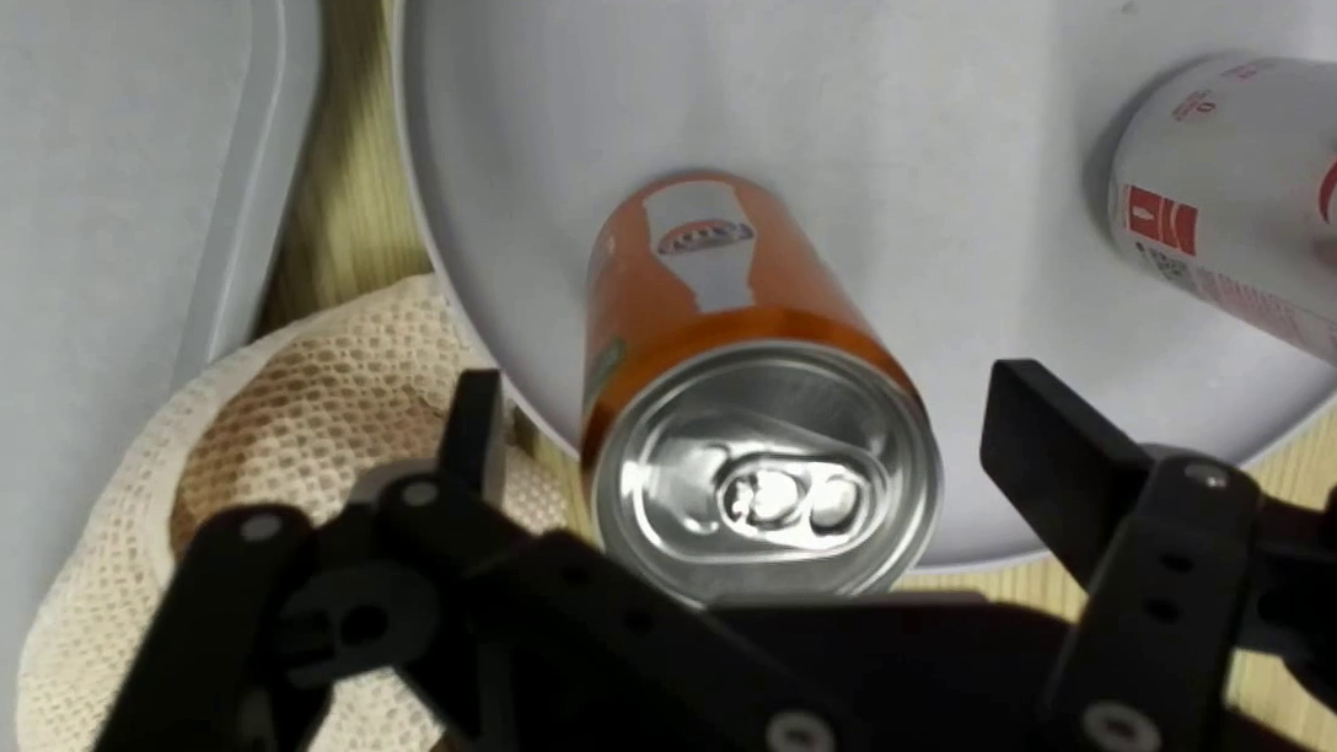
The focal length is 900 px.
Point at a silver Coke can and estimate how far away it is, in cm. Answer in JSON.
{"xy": [1242, 199], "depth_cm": 17.8}
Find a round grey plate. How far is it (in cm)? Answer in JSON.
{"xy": [924, 26], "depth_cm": 21.4}
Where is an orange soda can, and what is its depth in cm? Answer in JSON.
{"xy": [721, 261], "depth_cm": 16.3}
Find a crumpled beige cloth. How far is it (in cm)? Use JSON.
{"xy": [336, 409], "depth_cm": 22.6}
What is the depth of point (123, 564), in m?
0.212
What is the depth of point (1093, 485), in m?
0.125
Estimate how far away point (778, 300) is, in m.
0.142
